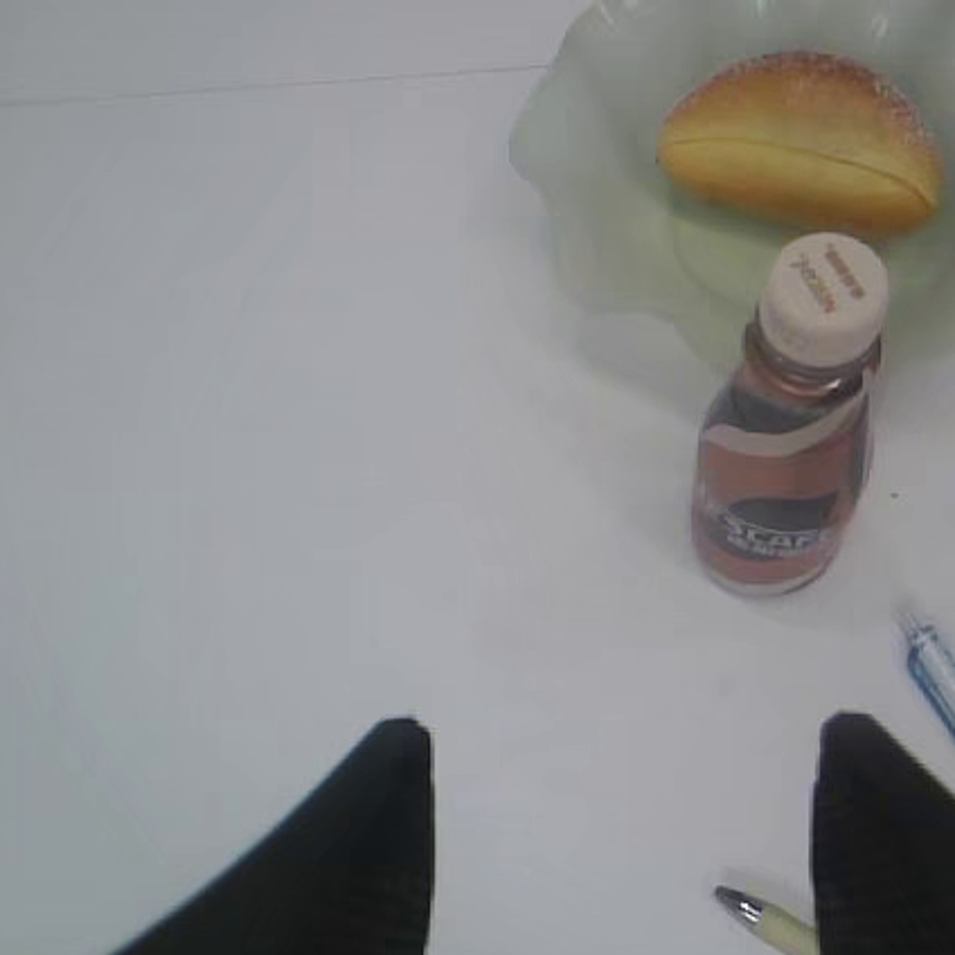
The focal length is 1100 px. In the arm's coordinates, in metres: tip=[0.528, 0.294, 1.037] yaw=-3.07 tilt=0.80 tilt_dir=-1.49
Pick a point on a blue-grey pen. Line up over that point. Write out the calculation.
Blue-grey pen: at (933, 670)
Spot straight below the gripper: (618, 947)
Offset right in the image ≈ 0.112 m
Offset up in the image ≈ 0.090 m
Image right, in the arm's axes = (cos(yaw), sin(yaw)) = (cos(-3.07), sin(-3.07)) = (-0.997, -0.072)
Image up, in the arm's axes = (-sin(yaw), cos(yaw)) = (0.072, -0.997)
Move = offset right · image right + offset up · image up = 0.112 · (-0.997, -0.072) + 0.090 · (0.072, -0.997) = (-0.105, -0.098) m
Target = tip + move = (0.528, 0.294) + (-0.105, -0.098) = (0.423, 0.196) m
Distance to move = √((-0.105)² + (-0.098)²) = 0.144 m
Lined up to begin with (within 0.02 m)? 0.144 ≥ 0.02, so no
